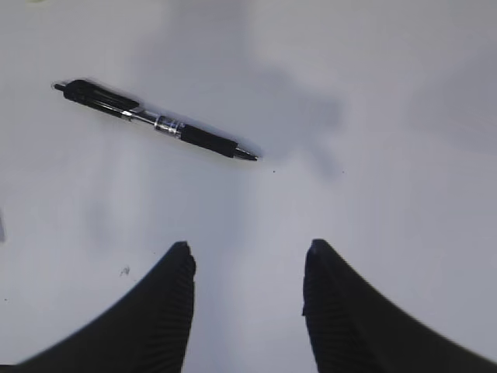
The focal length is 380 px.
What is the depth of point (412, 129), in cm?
25.7
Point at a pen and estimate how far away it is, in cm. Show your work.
Location: (83, 92)
Endpoints: (58, 83), (255, 154)
Size in pixels = √((255 − 58)² + (154 − 83)²) = 209 px
True size ≈ 14.6 cm
Depth = focal length × true size ÷ size in pixels = 380 × 14.6 ÷ 209 = 26.5 cm
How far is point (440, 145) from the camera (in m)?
0.257
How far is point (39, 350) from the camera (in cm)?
28.5
